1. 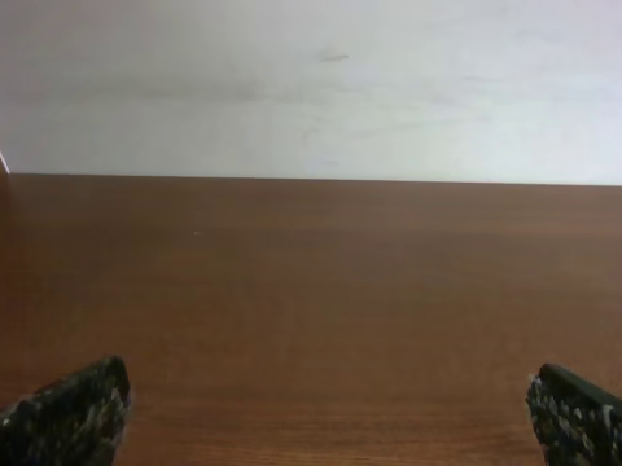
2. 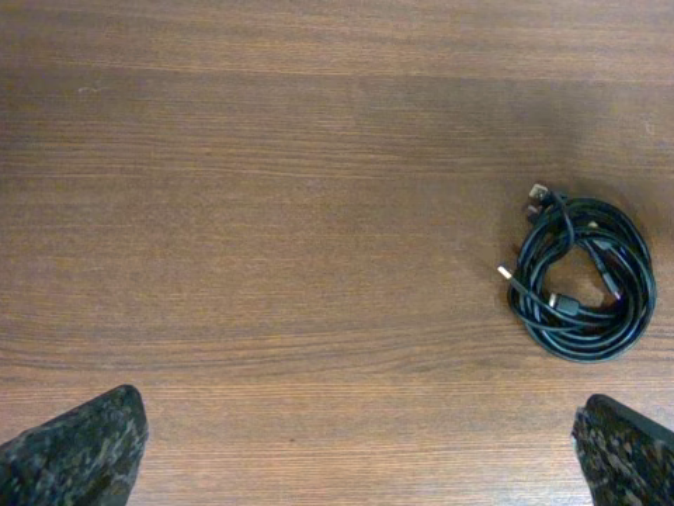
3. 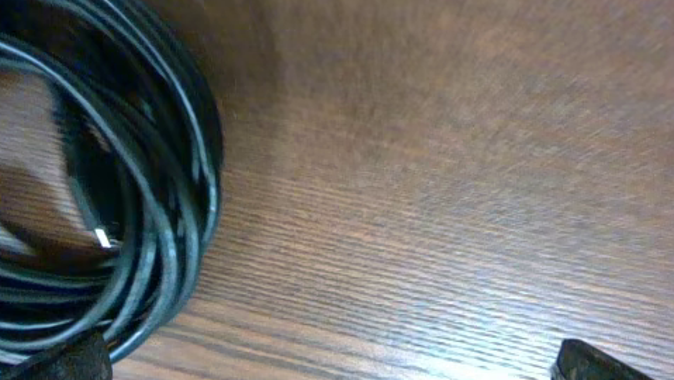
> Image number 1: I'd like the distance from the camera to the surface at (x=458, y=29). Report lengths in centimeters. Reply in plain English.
The surface at (x=458, y=29) lies at roughly 50.8 cm from the camera.
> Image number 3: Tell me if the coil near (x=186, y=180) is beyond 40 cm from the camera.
No.
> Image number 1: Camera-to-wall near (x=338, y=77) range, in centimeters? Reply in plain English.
From the lens, the wall near (x=338, y=77) is about 56.0 cm away.
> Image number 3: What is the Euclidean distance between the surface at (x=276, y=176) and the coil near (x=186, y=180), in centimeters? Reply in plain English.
Straight-line distance, the surface at (x=276, y=176) to the coil near (x=186, y=180): 3.0 cm.
